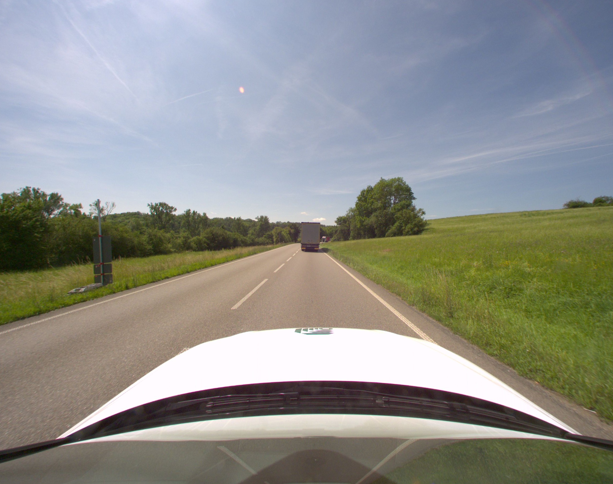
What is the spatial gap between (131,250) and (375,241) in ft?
134

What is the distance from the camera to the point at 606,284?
4.75 metres

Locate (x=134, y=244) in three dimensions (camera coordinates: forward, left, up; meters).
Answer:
(40.16, 29.25, -0.45)

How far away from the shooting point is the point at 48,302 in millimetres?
5500

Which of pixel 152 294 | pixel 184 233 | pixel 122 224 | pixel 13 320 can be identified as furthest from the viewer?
pixel 184 233

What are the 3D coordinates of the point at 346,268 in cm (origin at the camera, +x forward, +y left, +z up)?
(1214, -210, -139)

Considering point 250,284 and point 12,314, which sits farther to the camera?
point 250,284

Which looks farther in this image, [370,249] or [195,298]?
[370,249]

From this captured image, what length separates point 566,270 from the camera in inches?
248

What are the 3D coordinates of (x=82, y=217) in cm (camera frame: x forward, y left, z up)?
(3396, 3212, 351)

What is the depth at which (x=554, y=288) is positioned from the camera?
16.9 ft

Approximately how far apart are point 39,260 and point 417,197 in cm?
8403

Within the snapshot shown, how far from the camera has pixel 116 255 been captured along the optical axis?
36645 mm

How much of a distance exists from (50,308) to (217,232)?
240 ft

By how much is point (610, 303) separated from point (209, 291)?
28.8 ft

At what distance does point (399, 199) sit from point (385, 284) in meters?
64.2

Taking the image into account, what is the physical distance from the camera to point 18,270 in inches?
949

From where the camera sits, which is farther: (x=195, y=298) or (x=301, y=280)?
(x=301, y=280)

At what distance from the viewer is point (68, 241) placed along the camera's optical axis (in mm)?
29787

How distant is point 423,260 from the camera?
448 inches

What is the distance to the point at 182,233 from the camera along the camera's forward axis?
6007cm

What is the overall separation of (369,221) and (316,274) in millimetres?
61000

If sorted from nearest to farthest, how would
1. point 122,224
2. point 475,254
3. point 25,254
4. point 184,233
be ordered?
point 475,254 → point 25,254 → point 122,224 → point 184,233
